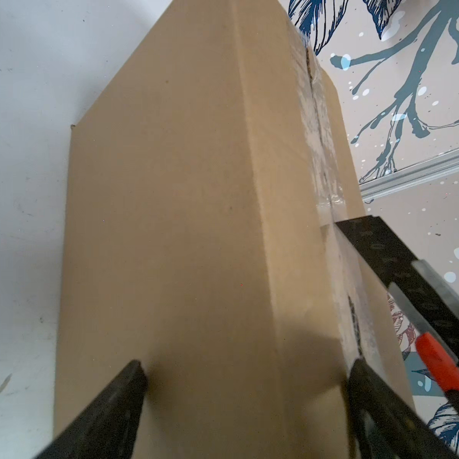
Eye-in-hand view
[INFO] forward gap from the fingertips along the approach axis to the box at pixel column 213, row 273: 0.012 m
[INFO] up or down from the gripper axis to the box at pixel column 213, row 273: up
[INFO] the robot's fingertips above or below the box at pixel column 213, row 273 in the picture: below
